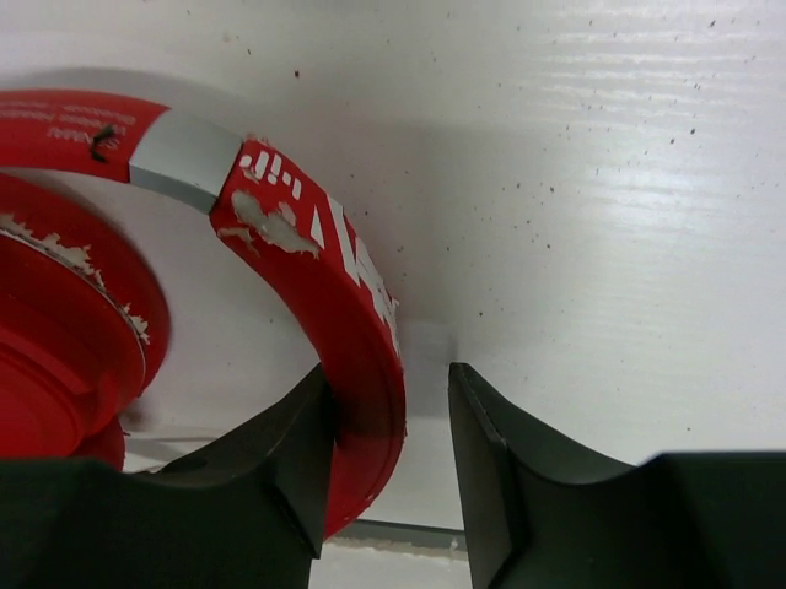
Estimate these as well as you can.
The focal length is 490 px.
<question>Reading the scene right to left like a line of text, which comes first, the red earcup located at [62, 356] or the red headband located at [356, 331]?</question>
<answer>the red headband</answer>
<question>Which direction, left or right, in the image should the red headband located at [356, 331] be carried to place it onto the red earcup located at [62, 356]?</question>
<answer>left</answer>
